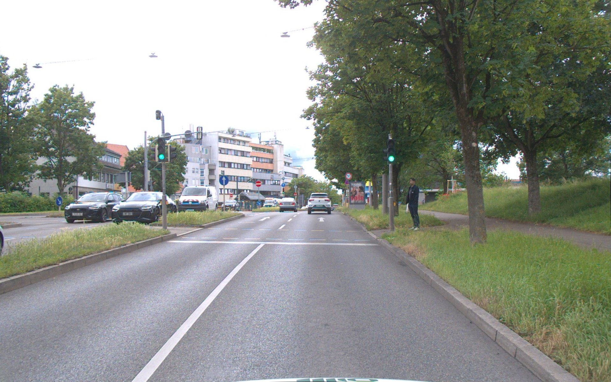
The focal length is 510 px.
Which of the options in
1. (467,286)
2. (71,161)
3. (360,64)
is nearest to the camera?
(467,286)

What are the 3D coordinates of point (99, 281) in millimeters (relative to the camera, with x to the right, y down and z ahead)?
(-3517, 1483, 8564)

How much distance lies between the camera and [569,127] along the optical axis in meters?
20.4

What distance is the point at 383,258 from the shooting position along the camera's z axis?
11489 mm

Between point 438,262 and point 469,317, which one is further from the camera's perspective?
point 438,262

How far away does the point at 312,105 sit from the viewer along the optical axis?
2367 centimetres

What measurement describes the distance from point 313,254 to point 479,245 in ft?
12.9

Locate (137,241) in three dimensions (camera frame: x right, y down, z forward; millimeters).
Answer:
(-4517, 1328, 13451)

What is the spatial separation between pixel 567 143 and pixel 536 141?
4.30 feet

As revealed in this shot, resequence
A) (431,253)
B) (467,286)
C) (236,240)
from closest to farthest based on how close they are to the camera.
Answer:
(467,286) < (431,253) < (236,240)

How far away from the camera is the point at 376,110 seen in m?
22.7

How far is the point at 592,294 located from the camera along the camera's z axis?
556cm

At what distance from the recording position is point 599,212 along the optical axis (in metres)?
17.3

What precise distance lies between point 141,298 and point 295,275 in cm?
293

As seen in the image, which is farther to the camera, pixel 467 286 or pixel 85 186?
pixel 85 186

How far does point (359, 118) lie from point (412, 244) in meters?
13.3

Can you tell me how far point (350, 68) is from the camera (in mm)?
13407

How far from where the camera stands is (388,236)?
15560 millimetres

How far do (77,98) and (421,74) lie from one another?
2067 inches

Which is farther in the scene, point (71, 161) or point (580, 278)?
point (71, 161)

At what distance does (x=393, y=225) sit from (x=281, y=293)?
1185cm

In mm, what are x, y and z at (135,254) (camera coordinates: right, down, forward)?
(-4136, 1497, 12147)

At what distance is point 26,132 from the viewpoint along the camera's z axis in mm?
47820
